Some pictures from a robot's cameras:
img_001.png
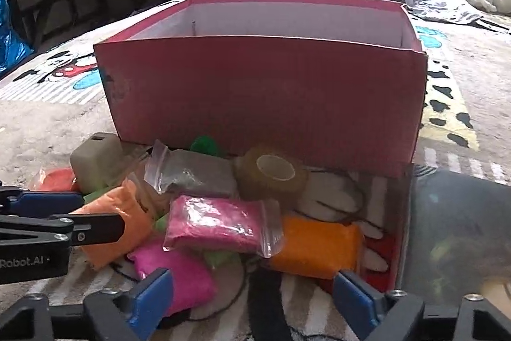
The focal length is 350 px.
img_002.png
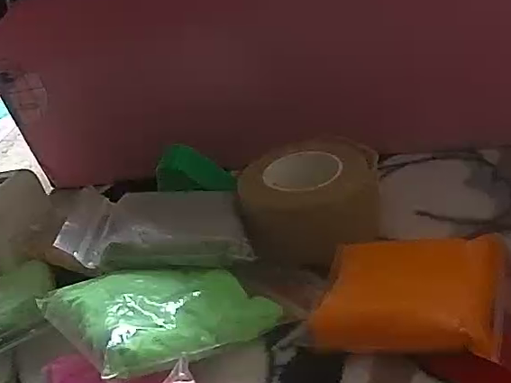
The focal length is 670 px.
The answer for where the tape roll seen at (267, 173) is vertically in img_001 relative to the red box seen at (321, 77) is down.
